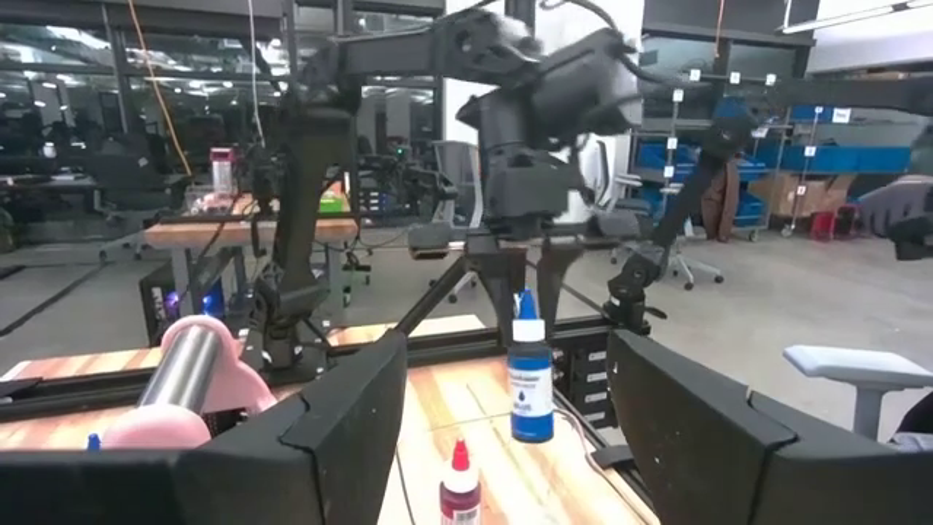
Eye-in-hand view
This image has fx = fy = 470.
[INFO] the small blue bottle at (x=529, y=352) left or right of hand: right
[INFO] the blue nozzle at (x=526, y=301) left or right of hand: right
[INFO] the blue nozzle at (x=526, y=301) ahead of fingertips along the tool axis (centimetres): 24.8
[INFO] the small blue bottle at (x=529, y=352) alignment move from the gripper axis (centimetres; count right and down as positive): (3.6, 13.5)
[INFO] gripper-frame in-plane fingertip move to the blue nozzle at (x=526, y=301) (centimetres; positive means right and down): (3.5, 9.9)
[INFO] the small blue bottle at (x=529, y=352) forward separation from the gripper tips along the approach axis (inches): 9.1
